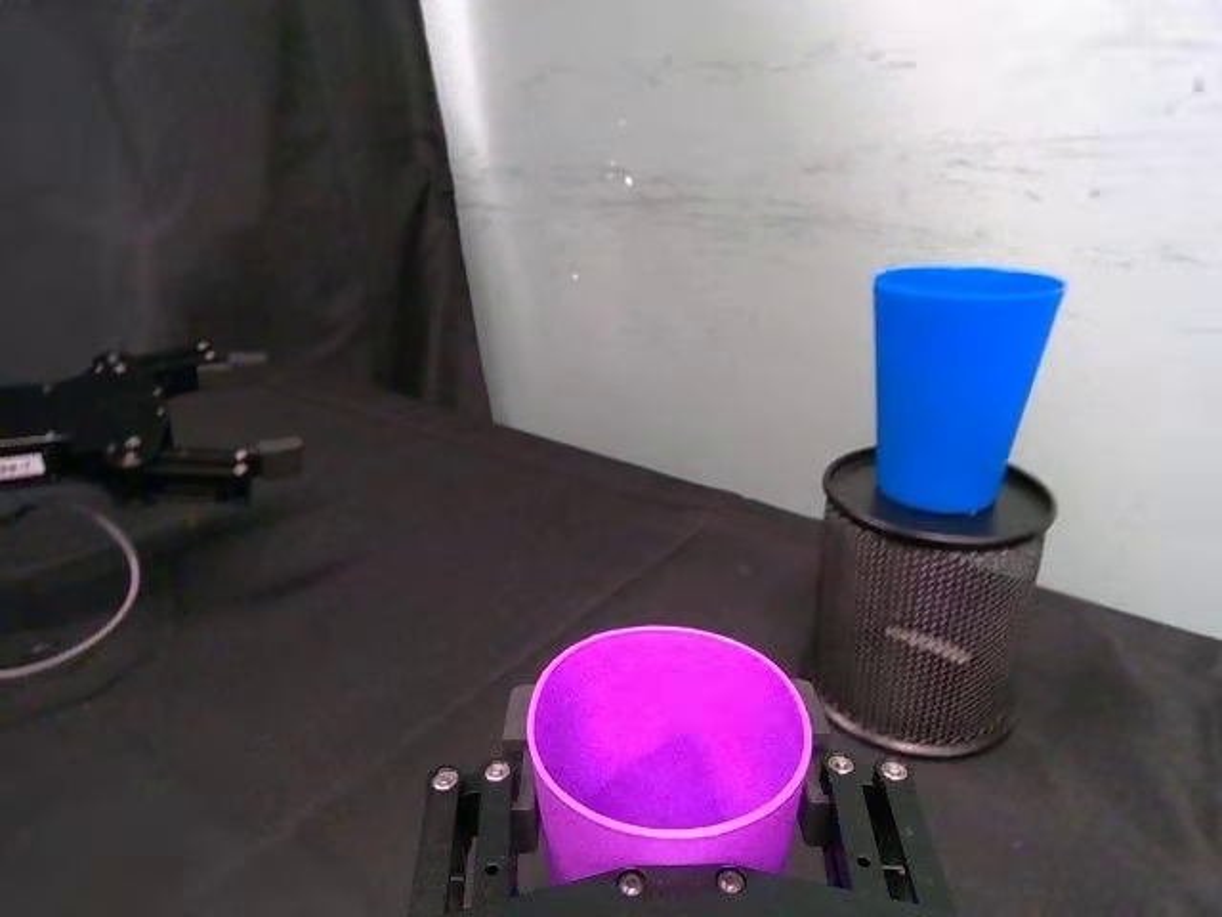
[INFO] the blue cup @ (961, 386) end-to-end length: 98 millimeters
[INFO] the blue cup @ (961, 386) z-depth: 252 millimeters
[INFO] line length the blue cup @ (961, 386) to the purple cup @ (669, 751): 162 millimeters
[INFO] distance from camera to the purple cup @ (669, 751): 168 millimeters
